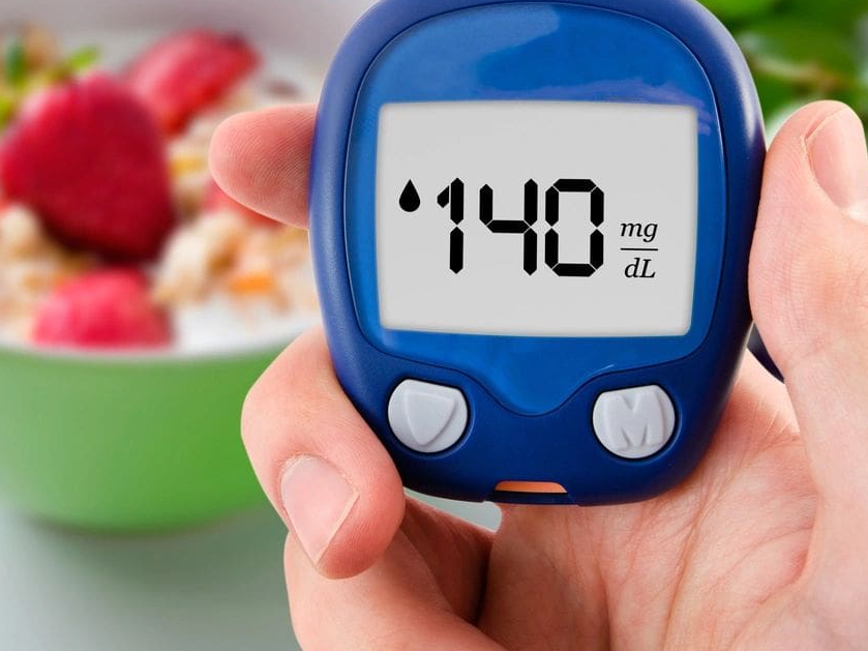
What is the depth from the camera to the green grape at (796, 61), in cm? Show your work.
Edges: (744, 53), (857, 53)
Physical span across the line of sight ≈ 2.2 cm
Span in the image = 857 − 744 = 113 px
Focal length ≈ 2590 px
Distance from the camera = focal length × physical span ÷ span in the image = 2590 × 2.2 ÷ 113 = 50.4 cm
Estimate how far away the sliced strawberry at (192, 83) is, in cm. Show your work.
Edges: (148, 109), (242, 38)
Physical span across the line of sight ≈ 2.3 cm
Span in the image = √((242 − 148)² + (109 − 38)²) = 118 px
Distance from the camera = focal length × physical span ÷ span in the image = 2590 × 2.3 ÷ 118 = 50.5 cm
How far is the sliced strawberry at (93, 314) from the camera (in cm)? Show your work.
Edges: (31, 325), (171, 325)
Physical span across the line of sight ≈ 2.4 cm
Span in the image = 171 − 31 = 140 px
Distance from the camera = focal length × physical span ÷ span in the image = 2590 × 2.4 ÷ 140 = 44.4 cm
